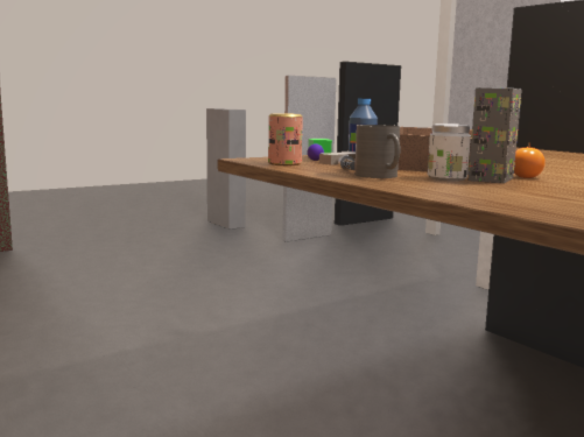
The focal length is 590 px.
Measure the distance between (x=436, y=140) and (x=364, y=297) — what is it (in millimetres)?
1509

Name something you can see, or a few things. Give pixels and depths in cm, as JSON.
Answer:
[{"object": "mug", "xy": [377, 150], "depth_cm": 110.8}, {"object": "jar", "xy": [449, 152], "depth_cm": 108.8}, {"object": "box", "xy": [494, 134], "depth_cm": 107.5}, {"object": "can", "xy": [285, 139], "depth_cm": 127.8}]

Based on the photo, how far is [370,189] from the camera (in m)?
0.99

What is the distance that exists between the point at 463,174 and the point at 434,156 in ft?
0.21

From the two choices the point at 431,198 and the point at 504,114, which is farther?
the point at 504,114

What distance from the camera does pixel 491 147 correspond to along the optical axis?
3.550 feet

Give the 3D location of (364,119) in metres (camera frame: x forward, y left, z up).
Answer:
(1.410, -0.172, 0.236)

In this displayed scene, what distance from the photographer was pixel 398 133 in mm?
1121

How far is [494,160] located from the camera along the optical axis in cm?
108.2

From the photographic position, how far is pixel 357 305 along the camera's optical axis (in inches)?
95.49

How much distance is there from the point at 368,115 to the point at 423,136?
0.714ft

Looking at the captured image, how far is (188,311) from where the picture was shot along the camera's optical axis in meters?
2.33

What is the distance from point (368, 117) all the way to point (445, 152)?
35.8cm

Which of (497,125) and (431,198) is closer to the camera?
(431,198)

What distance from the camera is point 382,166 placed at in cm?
111.4

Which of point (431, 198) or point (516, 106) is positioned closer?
point (431, 198)

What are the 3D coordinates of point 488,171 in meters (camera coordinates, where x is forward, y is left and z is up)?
(1.091, -0.365, 0.086)

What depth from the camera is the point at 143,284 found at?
265.1cm
